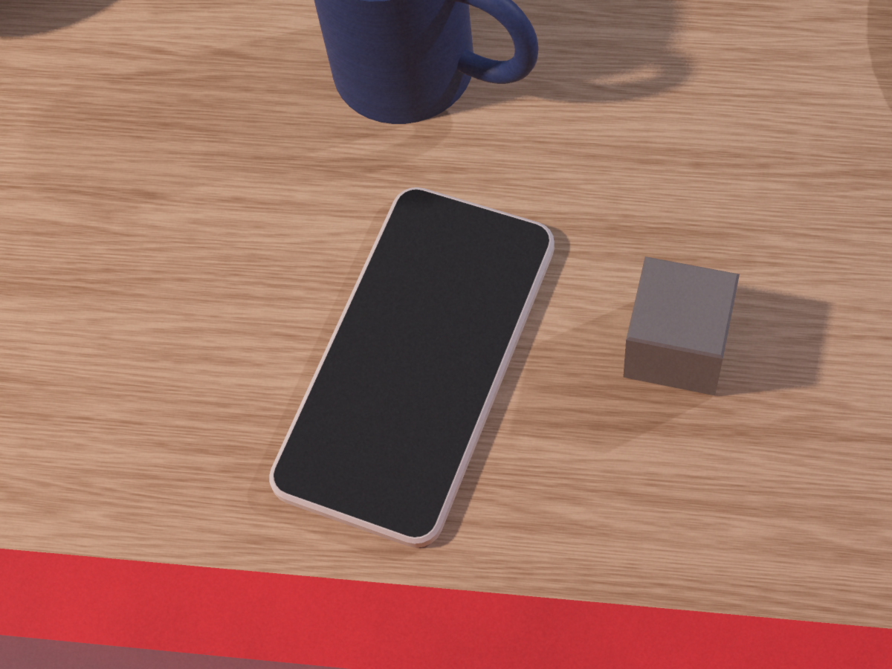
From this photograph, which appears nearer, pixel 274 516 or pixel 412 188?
pixel 274 516

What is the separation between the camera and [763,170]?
657 millimetres

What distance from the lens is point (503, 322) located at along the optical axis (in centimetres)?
62.6

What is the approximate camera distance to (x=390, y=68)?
64.3 centimetres

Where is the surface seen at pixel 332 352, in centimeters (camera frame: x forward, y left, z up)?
(62.6, 4.7, -0.7)

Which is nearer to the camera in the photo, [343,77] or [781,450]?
[781,450]

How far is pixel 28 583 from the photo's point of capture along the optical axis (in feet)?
1.15

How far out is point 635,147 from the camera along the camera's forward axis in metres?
0.67

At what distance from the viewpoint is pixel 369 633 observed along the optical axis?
0.34 metres

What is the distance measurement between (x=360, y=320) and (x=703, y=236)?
15.0cm

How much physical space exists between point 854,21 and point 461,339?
237 millimetres

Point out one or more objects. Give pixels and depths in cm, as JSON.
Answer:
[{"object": "mug", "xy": [415, 53], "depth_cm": 63.7}]

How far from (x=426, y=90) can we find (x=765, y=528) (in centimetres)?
23.6

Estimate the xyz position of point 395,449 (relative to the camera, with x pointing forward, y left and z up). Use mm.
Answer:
(605, 20, -46)

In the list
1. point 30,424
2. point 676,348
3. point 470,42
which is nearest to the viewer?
point 676,348

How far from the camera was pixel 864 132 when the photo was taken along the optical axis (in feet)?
2.17

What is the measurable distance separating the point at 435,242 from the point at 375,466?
103 millimetres

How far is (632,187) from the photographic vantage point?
2.159 ft
